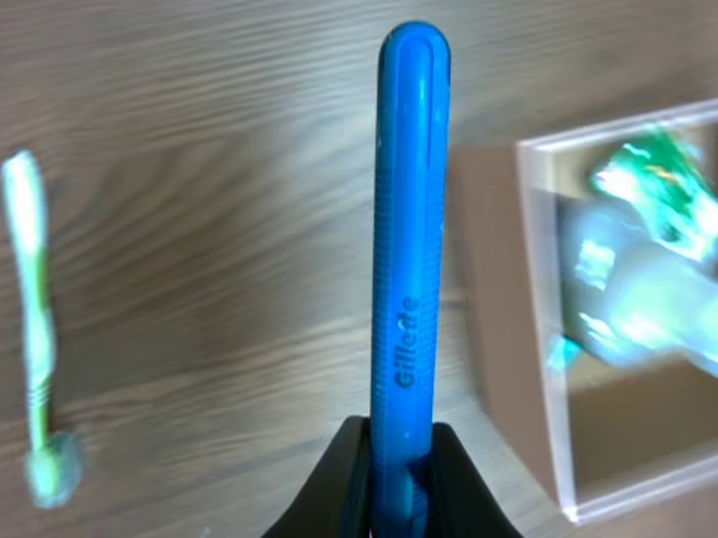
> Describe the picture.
A black gripper holds a blue Gillette-branded handle above a wood-grain surface, with a blurry green and white toothbrush-like object on the left and an open box of items on the right.
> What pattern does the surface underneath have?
Wood grain
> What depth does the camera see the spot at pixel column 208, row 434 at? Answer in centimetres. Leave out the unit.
30.4
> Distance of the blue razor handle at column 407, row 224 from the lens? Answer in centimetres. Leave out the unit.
7.3
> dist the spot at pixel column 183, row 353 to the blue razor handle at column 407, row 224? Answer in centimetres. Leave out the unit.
25.0
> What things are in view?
Blue Gillette item, toothbrush-like object, open box with items, black gripper
